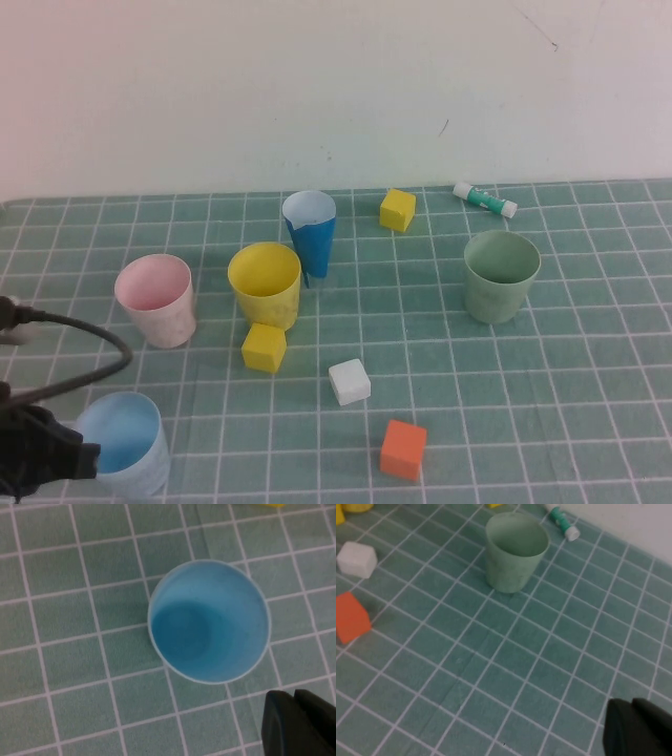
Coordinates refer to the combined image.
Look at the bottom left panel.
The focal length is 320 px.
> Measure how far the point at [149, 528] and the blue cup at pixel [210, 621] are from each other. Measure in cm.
10.9 cm.
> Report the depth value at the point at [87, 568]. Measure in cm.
29.7 cm.
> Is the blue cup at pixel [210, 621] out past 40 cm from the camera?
No.
